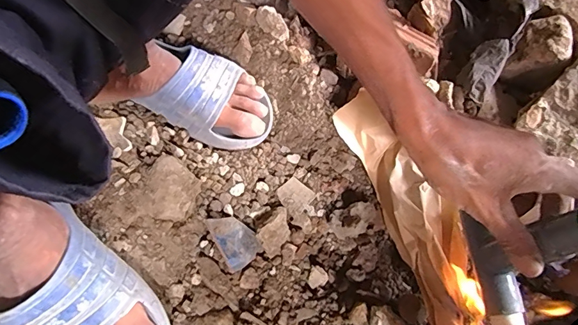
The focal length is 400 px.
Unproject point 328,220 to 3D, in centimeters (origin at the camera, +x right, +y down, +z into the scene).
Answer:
(4.8, 6.9, 47.4)

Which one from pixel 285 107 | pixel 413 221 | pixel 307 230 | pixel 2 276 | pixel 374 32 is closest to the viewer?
pixel 374 32

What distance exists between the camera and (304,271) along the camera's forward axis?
455 mm

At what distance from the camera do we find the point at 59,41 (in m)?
0.289

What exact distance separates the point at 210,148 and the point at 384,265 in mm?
253

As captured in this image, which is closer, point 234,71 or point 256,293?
point 256,293

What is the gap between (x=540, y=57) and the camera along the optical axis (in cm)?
48.7

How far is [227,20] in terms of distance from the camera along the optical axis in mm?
568

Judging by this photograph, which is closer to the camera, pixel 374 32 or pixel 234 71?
pixel 374 32

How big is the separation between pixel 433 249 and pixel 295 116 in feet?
0.772

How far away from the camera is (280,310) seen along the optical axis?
1.407 ft

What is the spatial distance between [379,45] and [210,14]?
0.410m

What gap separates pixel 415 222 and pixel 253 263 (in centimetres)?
18.6

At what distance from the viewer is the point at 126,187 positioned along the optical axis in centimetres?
43.4

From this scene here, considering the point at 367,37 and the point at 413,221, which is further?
the point at 413,221

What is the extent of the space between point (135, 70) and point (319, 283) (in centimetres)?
29.3

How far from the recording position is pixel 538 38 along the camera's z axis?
1.637ft

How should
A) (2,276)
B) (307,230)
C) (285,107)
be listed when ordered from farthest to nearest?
(285,107), (307,230), (2,276)

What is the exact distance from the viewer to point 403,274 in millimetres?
456

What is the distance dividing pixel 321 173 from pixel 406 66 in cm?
24.3

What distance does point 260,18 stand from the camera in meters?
0.534

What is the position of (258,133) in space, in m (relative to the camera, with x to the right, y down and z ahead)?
(-0.038, -0.037, 0.506)

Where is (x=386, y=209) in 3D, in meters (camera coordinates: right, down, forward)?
(0.115, 0.055, 0.462)
